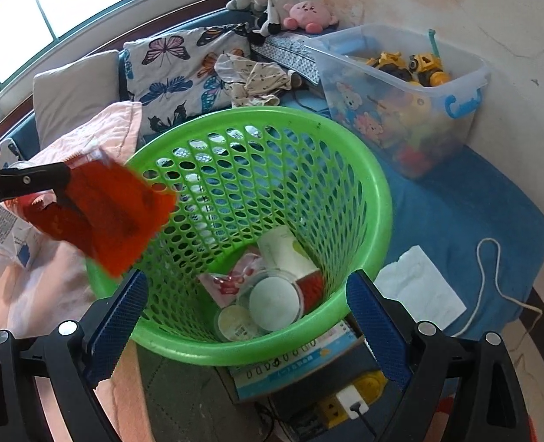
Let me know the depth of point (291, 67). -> Approximately 89.9 cm.
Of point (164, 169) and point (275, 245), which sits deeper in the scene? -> Point (275, 245).
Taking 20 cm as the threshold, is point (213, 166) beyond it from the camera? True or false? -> True.
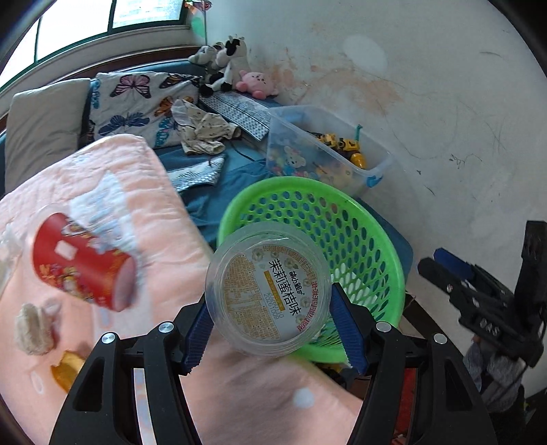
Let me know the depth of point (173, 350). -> Approximately 6.4 cm.
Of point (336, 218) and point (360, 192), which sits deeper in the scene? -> Point (360, 192).
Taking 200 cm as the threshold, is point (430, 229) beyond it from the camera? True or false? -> False.
